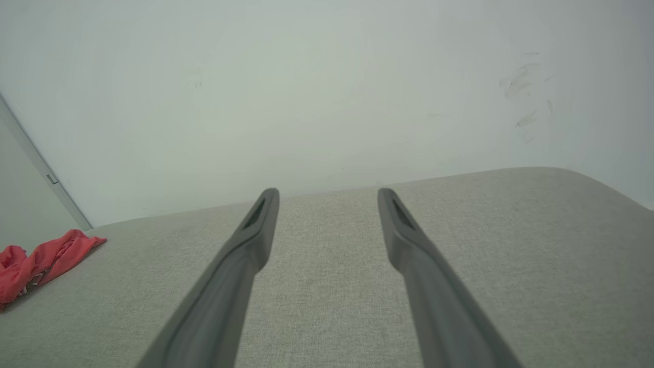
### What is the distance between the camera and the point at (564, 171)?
40.4 centimetres

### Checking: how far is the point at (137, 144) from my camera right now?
71.2 centimetres

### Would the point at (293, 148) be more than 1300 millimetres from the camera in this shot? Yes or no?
no

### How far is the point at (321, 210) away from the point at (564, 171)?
41.3 centimetres

